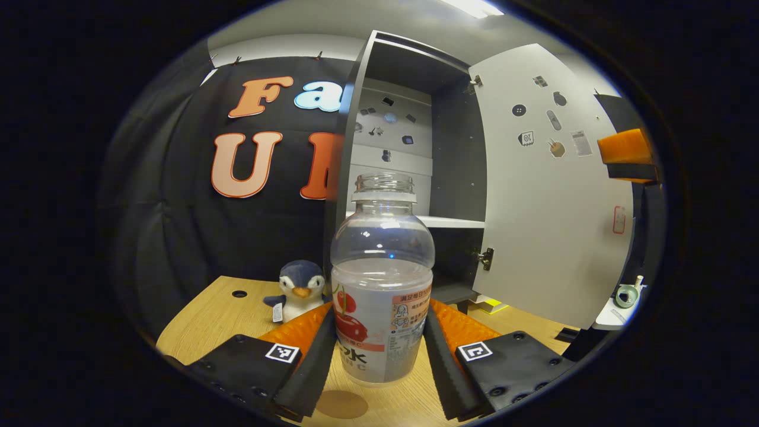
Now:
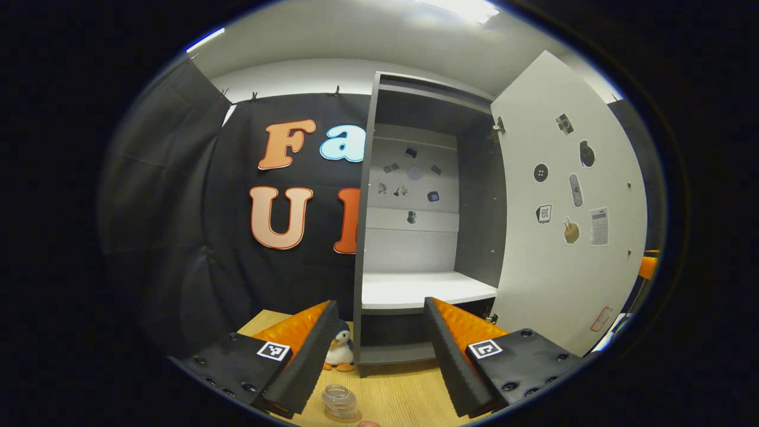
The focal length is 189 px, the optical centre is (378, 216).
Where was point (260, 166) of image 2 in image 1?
[230, 115]
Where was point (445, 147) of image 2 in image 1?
[420, 102]
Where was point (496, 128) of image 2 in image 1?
[472, 82]
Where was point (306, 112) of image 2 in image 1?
[285, 71]
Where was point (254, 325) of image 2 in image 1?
[210, 293]
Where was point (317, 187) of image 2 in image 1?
[287, 131]
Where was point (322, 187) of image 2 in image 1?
[293, 132]
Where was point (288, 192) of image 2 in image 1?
[256, 136]
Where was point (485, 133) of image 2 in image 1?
[461, 88]
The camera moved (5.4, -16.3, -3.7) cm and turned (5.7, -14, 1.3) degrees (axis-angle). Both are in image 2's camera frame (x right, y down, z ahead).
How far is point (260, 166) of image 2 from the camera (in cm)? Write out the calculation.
Match in image 1: (230, 115)
Lens distortion: too large to triangulate
Estimated depth ≈ 75.2 cm
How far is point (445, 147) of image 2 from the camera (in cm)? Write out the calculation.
Match in image 1: (420, 102)
Lens distortion: too large to triangulate
Estimated depth ≈ 64.8 cm
